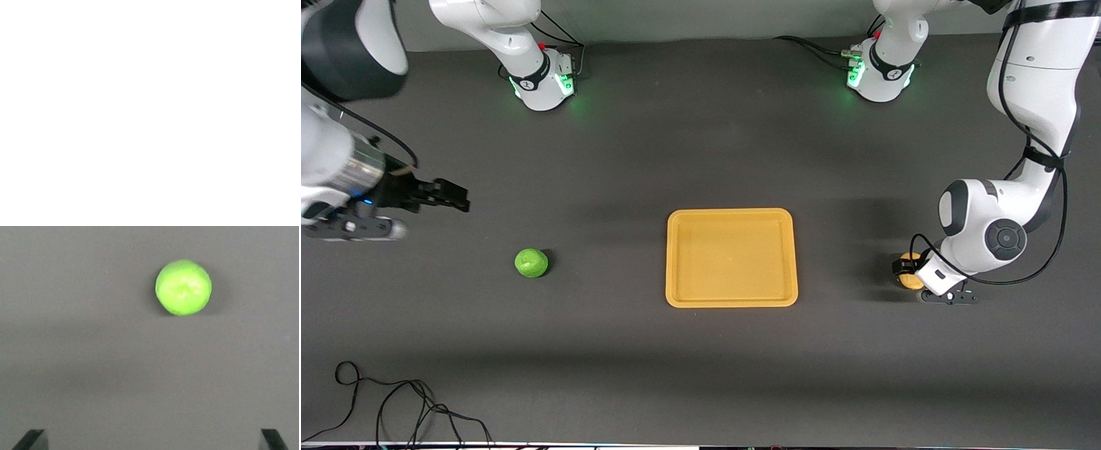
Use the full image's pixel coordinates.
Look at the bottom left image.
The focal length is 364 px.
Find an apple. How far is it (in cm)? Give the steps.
Position in the image: (182, 287)
Opposite edges: (155, 287), (212, 287)
Span in the image = 212 - 155 = 57 px
Actual span ≈ 7.6 cm
Depth = focal length · actual span / span in the image = 364 · 7.6 / 57 = 48.5 cm
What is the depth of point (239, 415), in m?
0.59
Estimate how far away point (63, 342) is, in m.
0.56
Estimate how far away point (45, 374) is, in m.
0.57
